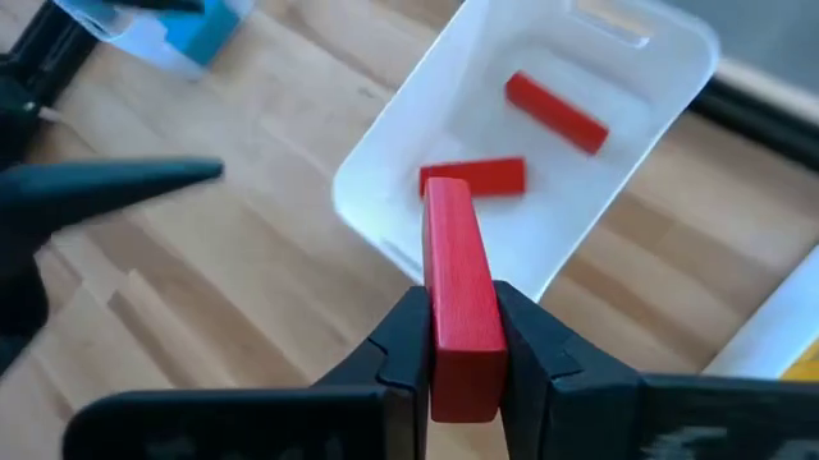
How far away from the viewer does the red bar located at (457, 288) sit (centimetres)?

9.5cm

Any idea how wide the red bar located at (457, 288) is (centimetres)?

1.5cm

